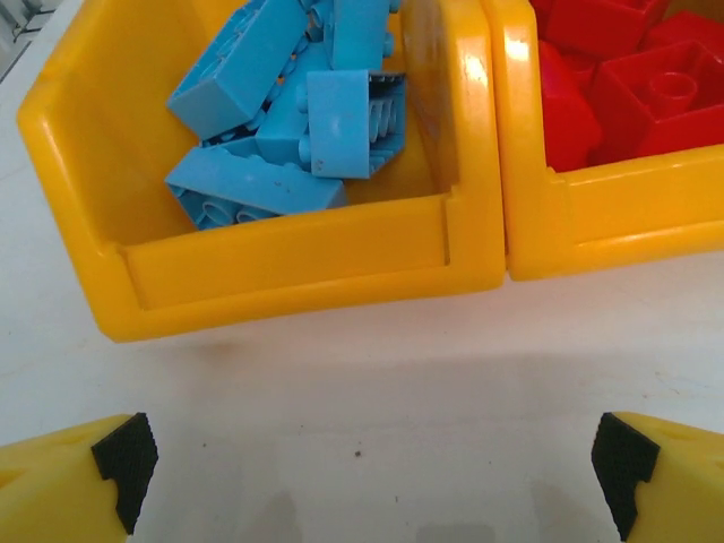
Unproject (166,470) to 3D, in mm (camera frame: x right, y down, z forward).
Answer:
(-60, 61, 135)

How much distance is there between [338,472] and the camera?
128 mm

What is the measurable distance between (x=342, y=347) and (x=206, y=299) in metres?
0.05

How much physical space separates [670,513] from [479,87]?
0.09 metres

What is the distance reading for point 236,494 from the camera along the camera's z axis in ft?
0.42

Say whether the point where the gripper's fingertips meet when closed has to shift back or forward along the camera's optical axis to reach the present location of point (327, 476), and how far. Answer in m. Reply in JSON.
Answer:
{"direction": "forward", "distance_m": 0.034}

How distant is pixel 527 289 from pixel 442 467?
66 mm

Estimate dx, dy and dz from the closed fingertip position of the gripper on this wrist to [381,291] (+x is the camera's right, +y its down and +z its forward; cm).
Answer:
(0.4, -2.9, 2.8)

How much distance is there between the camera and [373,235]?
0.12 metres

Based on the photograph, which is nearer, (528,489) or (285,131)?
(528,489)

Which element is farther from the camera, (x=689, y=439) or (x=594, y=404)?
(x=594, y=404)

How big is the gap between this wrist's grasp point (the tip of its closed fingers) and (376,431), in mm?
41

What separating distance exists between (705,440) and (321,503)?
0.09 m

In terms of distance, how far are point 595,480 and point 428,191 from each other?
0.367 ft

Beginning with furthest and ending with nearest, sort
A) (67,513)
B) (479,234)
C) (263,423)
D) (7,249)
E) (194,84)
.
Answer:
1. (7,249)
2. (194,84)
3. (263,423)
4. (479,234)
5. (67,513)

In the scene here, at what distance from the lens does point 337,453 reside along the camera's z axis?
131 mm

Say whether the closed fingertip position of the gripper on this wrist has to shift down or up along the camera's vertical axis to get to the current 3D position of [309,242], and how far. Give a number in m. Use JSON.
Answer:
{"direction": "up", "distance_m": 0.042}

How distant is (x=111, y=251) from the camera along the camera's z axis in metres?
0.12

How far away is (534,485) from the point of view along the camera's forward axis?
0.391 ft

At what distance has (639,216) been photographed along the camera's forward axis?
0.11m

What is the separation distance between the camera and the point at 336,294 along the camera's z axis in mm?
124

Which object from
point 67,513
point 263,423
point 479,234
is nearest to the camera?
point 67,513

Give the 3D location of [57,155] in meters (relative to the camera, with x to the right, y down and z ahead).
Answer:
(-0.081, -0.030, 0.116)

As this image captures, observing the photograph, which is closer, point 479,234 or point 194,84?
point 479,234

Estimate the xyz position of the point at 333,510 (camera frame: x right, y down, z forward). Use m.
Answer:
(-0.008, 0.067, 0.123)

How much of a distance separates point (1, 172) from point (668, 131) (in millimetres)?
299

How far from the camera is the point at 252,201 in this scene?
143mm
